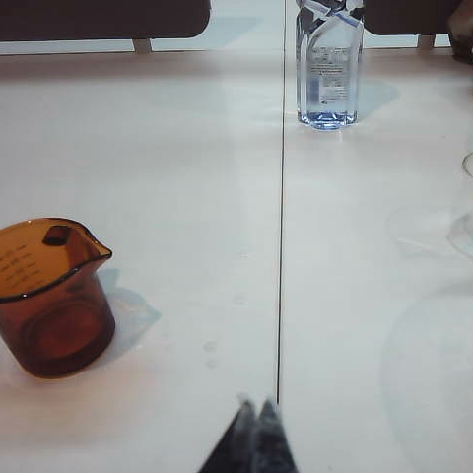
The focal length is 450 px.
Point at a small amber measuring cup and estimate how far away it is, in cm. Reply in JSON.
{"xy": [42, 297], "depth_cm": 19.4}
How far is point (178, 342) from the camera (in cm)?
24.6
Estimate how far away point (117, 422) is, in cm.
21.0
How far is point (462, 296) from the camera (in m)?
0.270
